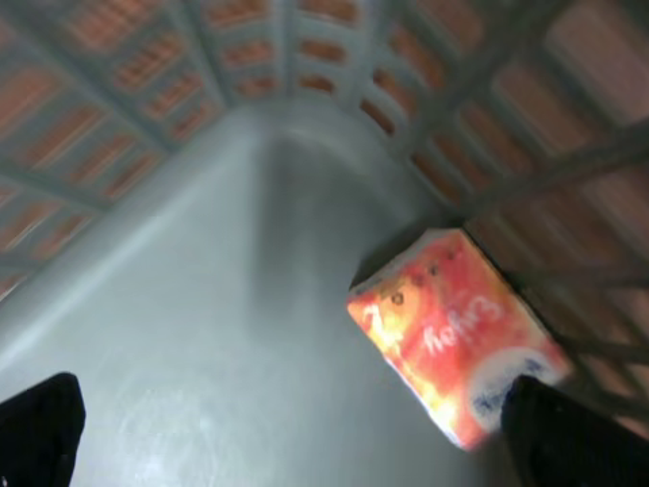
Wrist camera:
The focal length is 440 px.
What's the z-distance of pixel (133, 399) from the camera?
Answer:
Estimated at 19 cm.
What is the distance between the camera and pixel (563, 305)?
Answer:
About 17 cm.
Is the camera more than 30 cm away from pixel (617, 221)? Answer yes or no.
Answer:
No
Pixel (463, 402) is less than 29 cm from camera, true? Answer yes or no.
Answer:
Yes
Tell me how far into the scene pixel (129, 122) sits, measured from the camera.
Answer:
15 cm, roughly.
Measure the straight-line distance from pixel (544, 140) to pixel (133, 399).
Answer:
That's roughly 19 cm.
